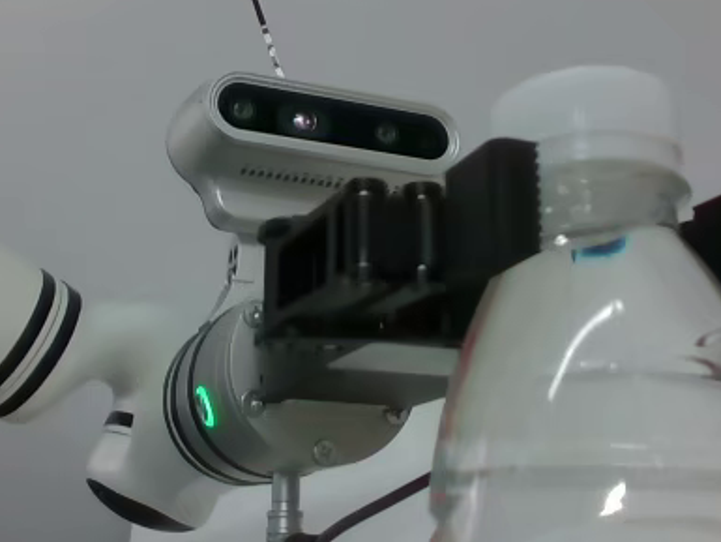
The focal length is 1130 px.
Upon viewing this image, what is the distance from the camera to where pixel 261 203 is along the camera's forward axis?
0.36m

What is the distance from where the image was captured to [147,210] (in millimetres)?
777

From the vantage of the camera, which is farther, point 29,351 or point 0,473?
point 0,473

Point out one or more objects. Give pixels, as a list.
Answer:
- bottle (628, 460)

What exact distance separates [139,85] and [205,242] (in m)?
0.12

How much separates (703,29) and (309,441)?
54.7 centimetres

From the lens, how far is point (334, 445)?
13.82 inches

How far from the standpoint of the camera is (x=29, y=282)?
0.44m

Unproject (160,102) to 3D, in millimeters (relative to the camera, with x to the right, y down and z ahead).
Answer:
(-134, -113, 757)

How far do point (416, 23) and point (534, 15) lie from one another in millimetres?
80

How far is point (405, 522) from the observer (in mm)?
644

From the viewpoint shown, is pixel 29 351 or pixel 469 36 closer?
pixel 29 351

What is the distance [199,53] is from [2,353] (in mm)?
368

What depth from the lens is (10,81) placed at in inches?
29.32

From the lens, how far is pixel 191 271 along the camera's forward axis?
0.79 metres

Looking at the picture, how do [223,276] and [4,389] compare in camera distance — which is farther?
[223,276]

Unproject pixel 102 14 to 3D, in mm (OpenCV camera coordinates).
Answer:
(-169, -168, 738)

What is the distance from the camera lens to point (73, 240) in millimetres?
778
